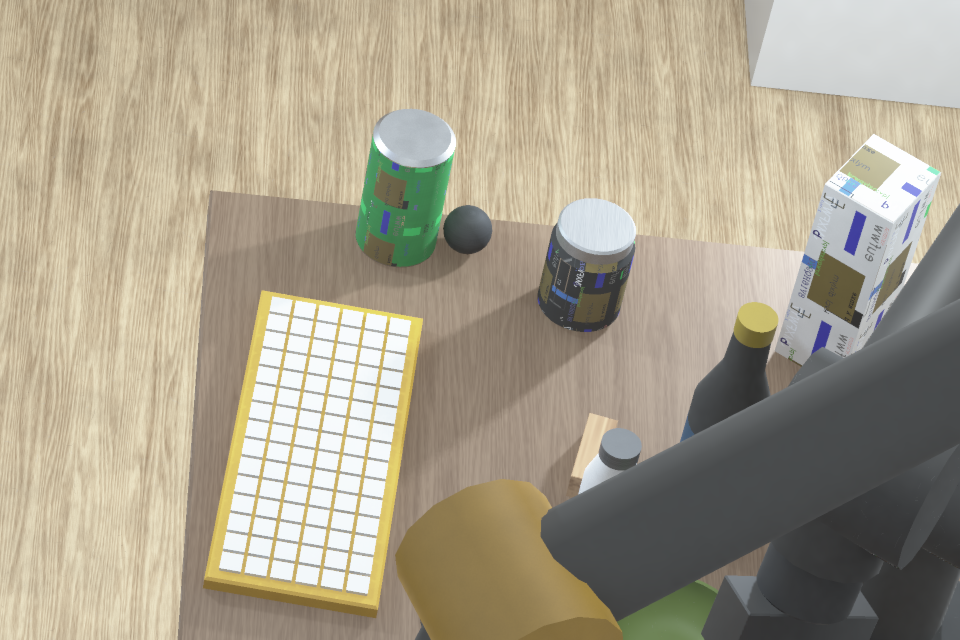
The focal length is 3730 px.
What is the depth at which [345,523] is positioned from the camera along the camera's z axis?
9.170 feet

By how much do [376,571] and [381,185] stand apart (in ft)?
1.122

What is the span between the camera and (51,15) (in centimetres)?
407.3

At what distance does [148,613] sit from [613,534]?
1.686 meters

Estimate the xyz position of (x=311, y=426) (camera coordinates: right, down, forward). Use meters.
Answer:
(-0.129, 0.082, 2.856)

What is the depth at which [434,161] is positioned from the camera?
9.600 feet

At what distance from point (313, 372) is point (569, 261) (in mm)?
222

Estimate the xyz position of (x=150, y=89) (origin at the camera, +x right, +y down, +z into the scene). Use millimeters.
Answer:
(-355, -248, 4016)

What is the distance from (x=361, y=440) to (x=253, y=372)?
0.346 ft

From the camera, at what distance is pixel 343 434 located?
286.0 cm

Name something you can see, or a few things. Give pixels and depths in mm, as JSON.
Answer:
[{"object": "ball", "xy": [467, 229], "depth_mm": 3002}, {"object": "box", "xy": [857, 251], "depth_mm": 2889}]

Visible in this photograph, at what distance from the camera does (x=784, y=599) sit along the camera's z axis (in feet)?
7.797

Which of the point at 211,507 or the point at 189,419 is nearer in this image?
the point at 211,507

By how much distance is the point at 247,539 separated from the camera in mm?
2774

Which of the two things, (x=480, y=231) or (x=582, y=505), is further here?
(x=480, y=231)

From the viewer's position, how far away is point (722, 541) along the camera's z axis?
190.7 centimetres

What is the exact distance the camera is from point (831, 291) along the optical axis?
293.1cm

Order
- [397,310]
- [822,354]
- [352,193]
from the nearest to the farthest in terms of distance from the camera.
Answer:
[822,354]
[397,310]
[352,193]
